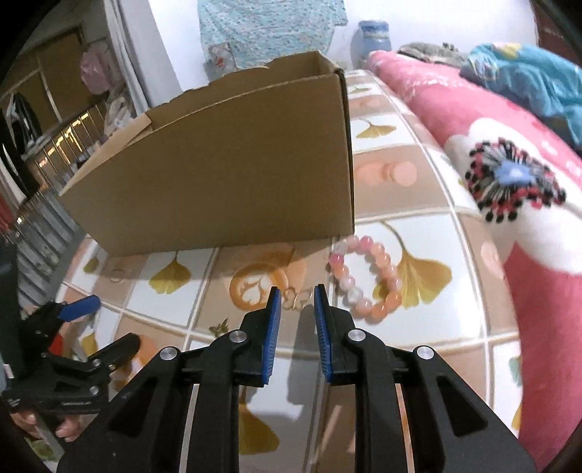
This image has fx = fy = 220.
Could you estimate how far the tiled counter at x=455, y=233 is from the camera? A rough figure will do.
128 mm

i need the depth for the spot at pixel x=356, y=222
A rough figure will do.
164 mm

nearer the camera? the spot at pixel x=268, y=337 or the spot at pixel x=332, y=164
The spot at pixel x=268, y=337

If you measured from the camera, would the spot at pixel x=177, y=86 or the spot at pixel x=168, y=133 be closer?
The spot at pixel x=168, y=133

Along the viewing direction, how far away is the spot at pixel x=433, y=95? A rough figure will do.
266 mm

Where along the depth axis is the spot at pixel x=129, y=164, counting from the camera? A rough figure will do.
107 mm

